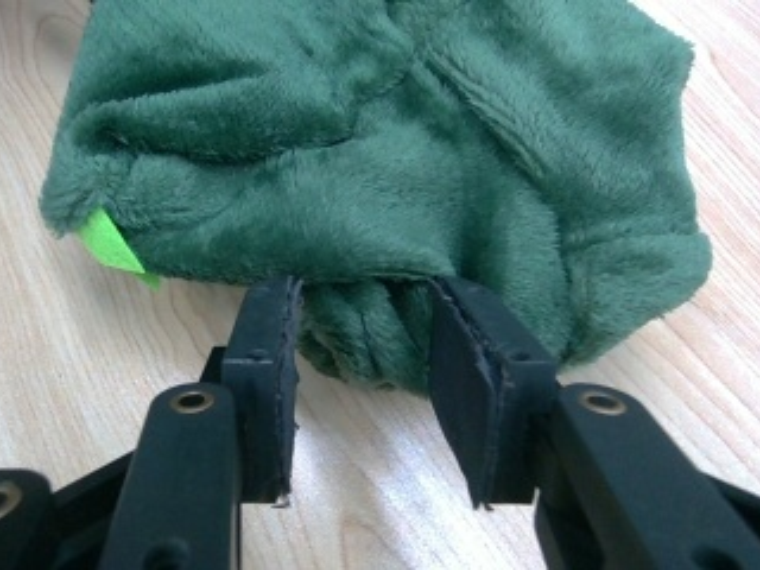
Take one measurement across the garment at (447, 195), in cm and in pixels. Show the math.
Actual span ≈ 13.5 cm
Edges: (41, 195), (692, 195)
Apparent span = 692 − 41 = 651 px
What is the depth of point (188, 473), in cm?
5.6
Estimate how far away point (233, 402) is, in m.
0.068
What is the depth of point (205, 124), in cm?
9.7
